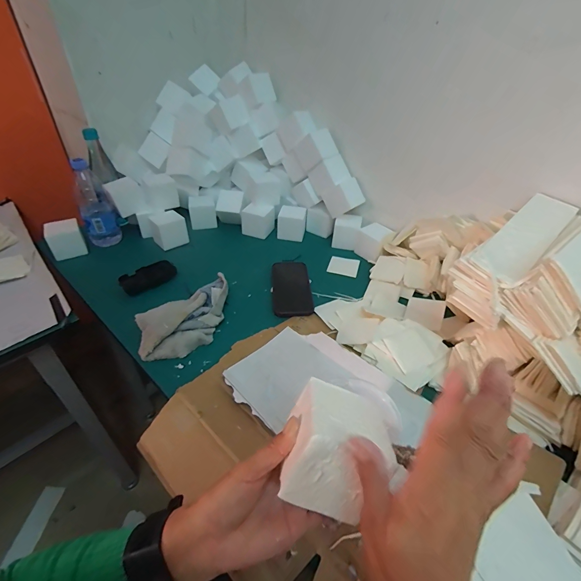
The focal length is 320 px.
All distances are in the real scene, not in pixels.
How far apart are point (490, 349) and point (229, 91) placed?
31.91 inches

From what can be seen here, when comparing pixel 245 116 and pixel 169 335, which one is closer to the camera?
pixel 169 335

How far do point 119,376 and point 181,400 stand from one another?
0.853 meters

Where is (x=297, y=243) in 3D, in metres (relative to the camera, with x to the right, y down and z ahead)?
(0.019, -0.125, 0.855)

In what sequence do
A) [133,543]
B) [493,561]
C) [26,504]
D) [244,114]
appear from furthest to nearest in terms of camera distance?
[26,504], [244,114], [493,561], [133,543]

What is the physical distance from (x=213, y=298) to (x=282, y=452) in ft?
1.368

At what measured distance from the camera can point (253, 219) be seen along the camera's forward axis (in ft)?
2.840

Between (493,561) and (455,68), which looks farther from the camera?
(455,68)

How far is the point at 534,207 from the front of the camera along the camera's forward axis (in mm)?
523

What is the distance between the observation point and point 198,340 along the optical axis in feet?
1.845

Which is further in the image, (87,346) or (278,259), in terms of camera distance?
(87,346)

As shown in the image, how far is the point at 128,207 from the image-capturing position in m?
0.807

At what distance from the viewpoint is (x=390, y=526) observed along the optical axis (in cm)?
19.4

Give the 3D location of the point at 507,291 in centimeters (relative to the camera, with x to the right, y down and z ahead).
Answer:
(27.2, 0.1, 40.6)

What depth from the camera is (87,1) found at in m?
0.655

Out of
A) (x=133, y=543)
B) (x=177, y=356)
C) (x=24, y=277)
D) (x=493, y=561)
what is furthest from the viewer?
(x=24, y=277)

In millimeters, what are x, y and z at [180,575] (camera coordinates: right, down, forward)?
(-86, 223, 254)

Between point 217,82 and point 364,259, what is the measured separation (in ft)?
2.021

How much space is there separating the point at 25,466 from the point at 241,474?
1.246 metres

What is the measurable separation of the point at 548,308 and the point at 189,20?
1.053 m

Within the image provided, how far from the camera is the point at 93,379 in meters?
1.143

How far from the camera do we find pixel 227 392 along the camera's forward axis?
0.482 metres

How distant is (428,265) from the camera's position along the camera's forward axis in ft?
2.239
